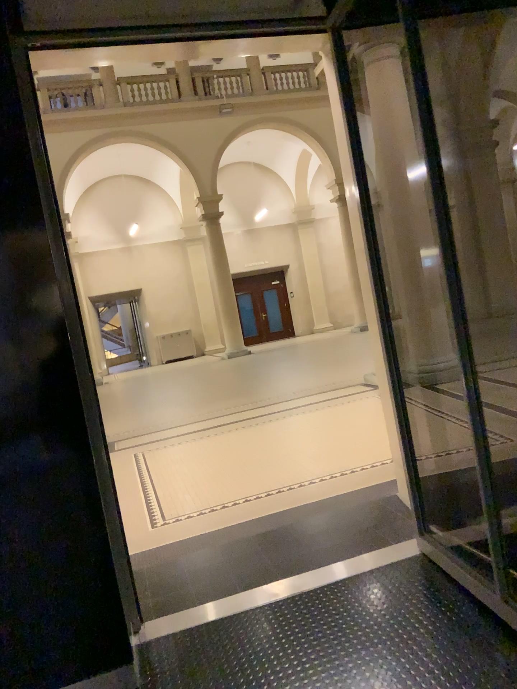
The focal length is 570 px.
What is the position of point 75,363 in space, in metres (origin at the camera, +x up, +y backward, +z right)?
(-0.10, -2.07, -0.66)

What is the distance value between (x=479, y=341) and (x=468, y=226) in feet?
1.36

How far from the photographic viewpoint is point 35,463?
1.99m

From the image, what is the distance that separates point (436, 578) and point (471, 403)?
935mm

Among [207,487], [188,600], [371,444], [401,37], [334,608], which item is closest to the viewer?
[401,37]

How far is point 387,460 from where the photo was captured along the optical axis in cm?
413

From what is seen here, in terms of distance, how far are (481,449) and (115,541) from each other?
1.38m

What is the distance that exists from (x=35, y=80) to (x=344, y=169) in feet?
5.06

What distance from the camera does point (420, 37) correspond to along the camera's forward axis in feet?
6.42

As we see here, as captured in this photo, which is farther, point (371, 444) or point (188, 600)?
point (371, 444)

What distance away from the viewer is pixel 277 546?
304 centimetres

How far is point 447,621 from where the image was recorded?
7.13 feet

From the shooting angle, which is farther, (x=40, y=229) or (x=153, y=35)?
(x=153, y=35)

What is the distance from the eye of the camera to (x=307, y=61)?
3.11 metres

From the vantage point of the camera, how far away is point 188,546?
320 centimetres

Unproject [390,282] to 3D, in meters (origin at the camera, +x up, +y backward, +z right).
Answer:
(0.26, -2.74, 0.64)

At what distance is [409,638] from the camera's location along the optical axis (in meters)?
2.11

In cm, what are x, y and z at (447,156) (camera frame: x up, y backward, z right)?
(62, -198, 66)

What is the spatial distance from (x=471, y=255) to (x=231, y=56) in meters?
1.69

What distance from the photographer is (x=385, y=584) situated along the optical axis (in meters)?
2.48

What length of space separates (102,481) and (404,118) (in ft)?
6.29

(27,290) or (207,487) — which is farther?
(207,487)

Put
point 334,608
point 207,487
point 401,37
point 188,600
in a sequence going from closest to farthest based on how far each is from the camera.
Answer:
1. point 401,37
2. point 334,608
3. point 188,600
4. point 207,487
